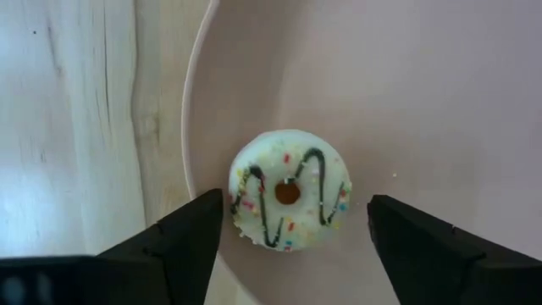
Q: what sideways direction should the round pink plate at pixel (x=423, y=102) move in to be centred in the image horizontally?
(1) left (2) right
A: 1
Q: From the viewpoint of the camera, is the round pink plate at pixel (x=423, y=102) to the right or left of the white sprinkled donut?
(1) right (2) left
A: 1
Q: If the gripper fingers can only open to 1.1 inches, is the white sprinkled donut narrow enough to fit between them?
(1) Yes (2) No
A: 2
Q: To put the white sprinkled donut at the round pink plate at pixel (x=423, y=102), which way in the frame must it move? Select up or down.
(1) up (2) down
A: 1
